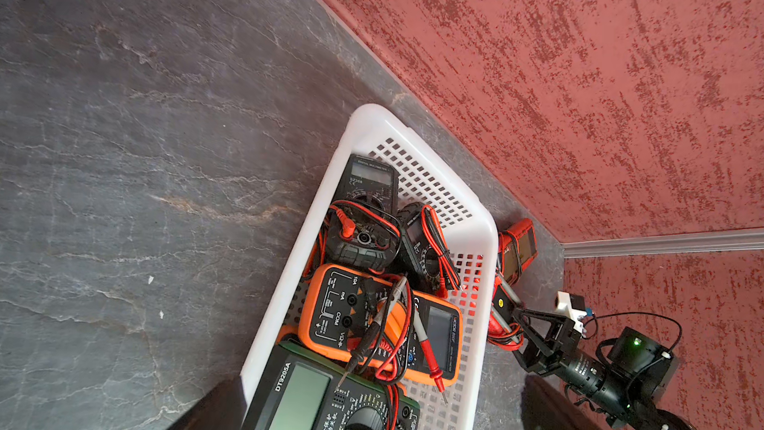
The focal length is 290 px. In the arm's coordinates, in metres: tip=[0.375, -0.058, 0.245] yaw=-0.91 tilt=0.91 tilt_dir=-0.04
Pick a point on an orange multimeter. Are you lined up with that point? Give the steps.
Orange multimeter: pixel (345, 295)
Going straight down, the gripper lands at: (256, 337)
Gap right in the image ~ 0.086 m
Gap up in the image ~ 0.023 m
Image right, in the arm's axes = (cos(yaw), sin(yaw)) = (cos(-0.91), sin(-0.91)) = (0.614, -0.790)
Image up, in the arm's axes = (-sin(yaw), cos(yaw)) = (0.790, 0.614)
Move = gap right * image right + gap up * image up = 0.086 * (0.614, -0.790) + 0.023 * (0.790, 0.614) = (0.071, -0.054) m
New position = tip + move = (0.375, -0.058) + (0.071, -0.054) = (0.446, -0.112) m
Length of the move = sqrt(0.071**2 + (-0.054)**2) = 0.089 m
Lined up (within 0.02 m)? 0.089 >= 0.02, so no
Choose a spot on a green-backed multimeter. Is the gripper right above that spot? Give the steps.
Green-backed multimeter: pixel (313, 428)
Going straight down, the gripper lands at: (256, 337)
Gap right in the image ~ 0.056 m
Gap up in the image ~ -0.074 m
Image right, in the arm's axes = (cos(yaw), sin(yaw)) = (cos(-0.91), sin(-0.91)) = (0.614, -0.790)
Image up, in the arm's axes = (-sin(yaw), cos(yaw)) = (0.790, 0.614)
Move = gap right * image right + gap up * image up = 0.056 * (0.614, -0.790) + (-0.074) * (0.790, 0.614) = (-0.024, -0.090) m
New position = tip + move = (0.375, -0.058) + (-0.024, -0.090) = (0.351, -0.148) m
Length of the move = sqrt((-0.024)**2 + (-0.090)**2) = 0.093 m
Lined up (within 0.02 m)? 0.093 >= 0.02, so no
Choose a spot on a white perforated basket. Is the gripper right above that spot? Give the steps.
White perforated basket: pixel (379, 137)
Going straight down, the gripper lands at: (256, 337)
Gap right in the image ~ 0.116 m
Gap up in the image ~ 0.177 m
Image right, in the arm's axes = (cos(yaw), sin(yaw)) = (cos(-0.91), sin(-0.91)) = (0.614, -0.790)
Image up, in the arm's axes = (-sin(yaw), cos(yaw)) = (0.790, 0.614)
Move = gap right * image right + gap up * image up = 0.116 * (0.614, -0.790) + 0.177 * (0.790, 0.614) = (0.211, 0.017) m
New position = tip + move = (0.375, -0.058) + (0.211, 0.017) = (0.586, -0.041) m
Length of the move = sqrt(0.211**2 + 0.017**2) = 0.212 m
Lined up (within 0.02 m)? 0.212 >= 0.02, so no
